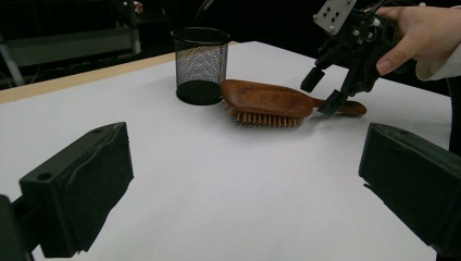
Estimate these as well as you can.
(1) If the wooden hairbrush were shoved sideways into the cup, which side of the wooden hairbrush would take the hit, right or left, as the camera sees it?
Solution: left
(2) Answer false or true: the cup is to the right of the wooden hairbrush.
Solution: false
